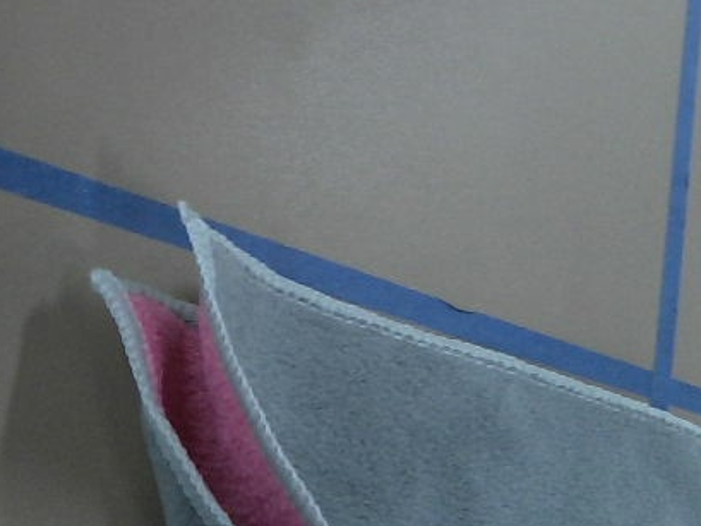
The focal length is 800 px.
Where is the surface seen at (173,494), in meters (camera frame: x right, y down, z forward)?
(-0.043, 0.057, 0.192)

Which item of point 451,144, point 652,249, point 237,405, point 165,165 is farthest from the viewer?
point 652,249

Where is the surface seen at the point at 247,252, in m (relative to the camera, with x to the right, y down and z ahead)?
(-0.030, -0.003, 0.227)

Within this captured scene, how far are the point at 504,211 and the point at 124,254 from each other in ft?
0.445

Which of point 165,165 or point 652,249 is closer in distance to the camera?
point 165,165

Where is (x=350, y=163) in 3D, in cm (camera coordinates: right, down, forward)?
(0.0, -3.1, 25.0)

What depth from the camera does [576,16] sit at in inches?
12.32

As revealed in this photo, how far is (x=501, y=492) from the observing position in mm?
246

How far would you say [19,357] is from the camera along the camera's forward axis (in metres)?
0.192

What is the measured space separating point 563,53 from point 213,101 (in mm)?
146

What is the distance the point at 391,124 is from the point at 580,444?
123 millimetres

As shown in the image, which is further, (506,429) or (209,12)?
(506,429)

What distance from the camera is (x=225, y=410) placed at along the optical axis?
19.5 cm

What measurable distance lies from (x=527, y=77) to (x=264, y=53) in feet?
0.349

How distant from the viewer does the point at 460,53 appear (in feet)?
0.917

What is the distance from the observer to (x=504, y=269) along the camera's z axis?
0.278 metres

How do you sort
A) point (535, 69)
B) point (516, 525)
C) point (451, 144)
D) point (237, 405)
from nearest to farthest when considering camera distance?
point (237, 405) < point (516, 525) < point (451, 144) < point (535, 69)

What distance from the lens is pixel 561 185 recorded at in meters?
0.297

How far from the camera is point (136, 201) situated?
0.695 feet

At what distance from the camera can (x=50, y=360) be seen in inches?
7.69

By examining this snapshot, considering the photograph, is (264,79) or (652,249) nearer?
(264,79)

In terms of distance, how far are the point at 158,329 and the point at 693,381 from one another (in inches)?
8.69

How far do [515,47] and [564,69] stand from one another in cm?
2.5
